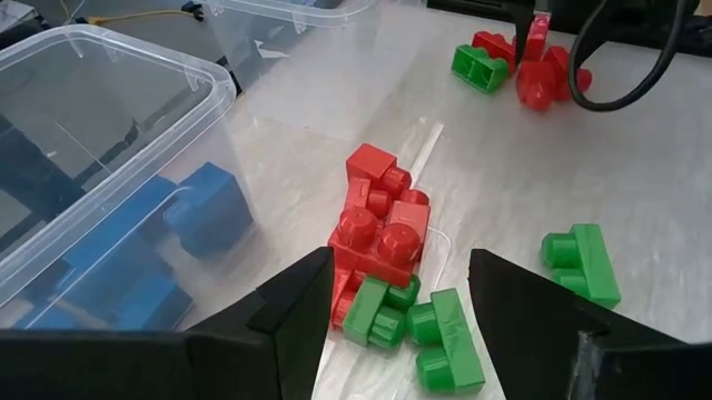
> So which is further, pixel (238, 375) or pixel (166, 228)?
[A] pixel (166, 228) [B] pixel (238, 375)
A
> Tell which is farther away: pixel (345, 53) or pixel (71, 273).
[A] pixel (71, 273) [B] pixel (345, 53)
B
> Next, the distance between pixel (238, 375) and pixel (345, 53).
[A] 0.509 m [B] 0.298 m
B
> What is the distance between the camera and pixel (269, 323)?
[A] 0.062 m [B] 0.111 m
A
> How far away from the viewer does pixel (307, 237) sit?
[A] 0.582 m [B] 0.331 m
B
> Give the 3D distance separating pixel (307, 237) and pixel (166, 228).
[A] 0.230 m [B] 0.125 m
B
